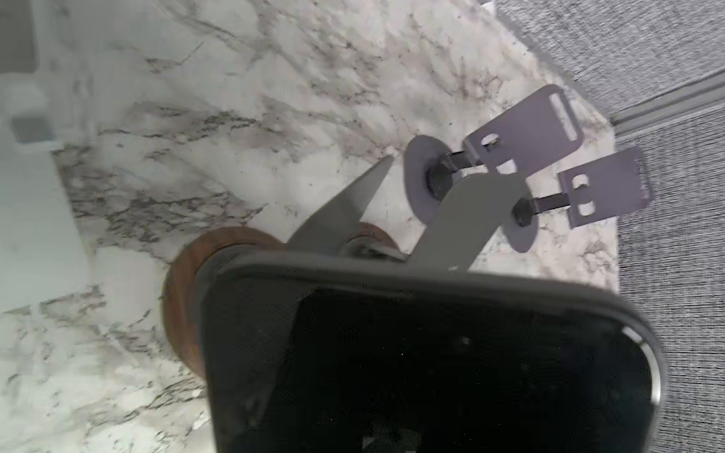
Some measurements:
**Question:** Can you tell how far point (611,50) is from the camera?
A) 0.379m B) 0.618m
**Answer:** B

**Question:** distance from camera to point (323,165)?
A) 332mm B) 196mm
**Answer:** A

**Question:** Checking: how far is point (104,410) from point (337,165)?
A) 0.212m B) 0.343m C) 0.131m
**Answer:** A

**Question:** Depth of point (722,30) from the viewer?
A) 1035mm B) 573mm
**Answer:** B

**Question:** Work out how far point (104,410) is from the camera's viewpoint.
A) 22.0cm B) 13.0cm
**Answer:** A

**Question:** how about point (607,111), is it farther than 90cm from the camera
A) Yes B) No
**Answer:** B

